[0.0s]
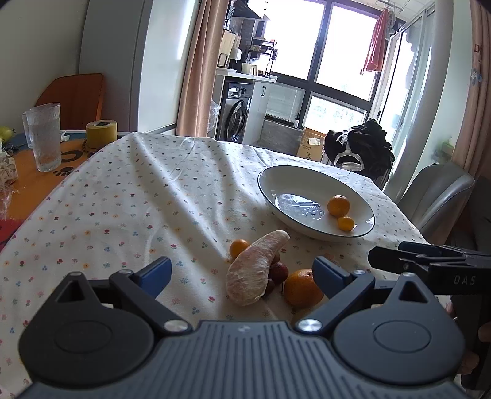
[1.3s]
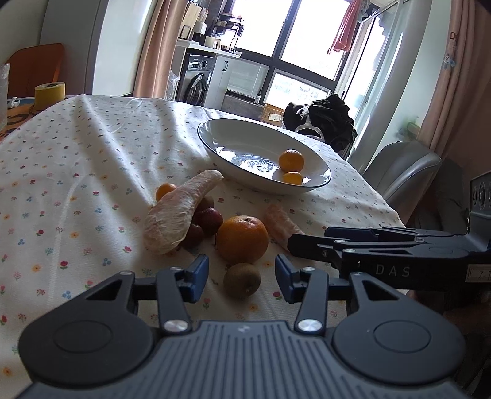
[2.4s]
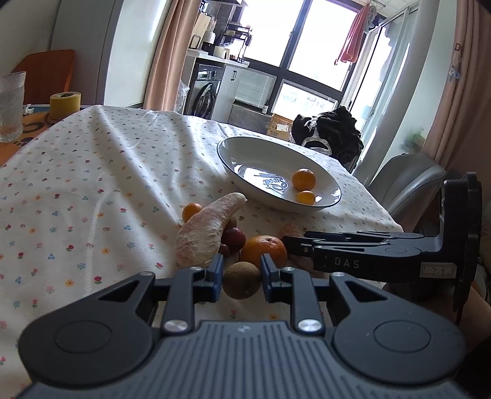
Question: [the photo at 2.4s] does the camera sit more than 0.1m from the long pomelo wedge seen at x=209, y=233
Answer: Yes.

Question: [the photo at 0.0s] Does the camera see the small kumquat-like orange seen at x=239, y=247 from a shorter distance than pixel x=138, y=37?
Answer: Yes.

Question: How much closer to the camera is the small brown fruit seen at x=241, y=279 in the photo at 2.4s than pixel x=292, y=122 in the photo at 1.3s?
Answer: 1.115m.

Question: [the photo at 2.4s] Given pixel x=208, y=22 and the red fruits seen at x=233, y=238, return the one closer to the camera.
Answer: The red fruits seen at x=233, y=238.

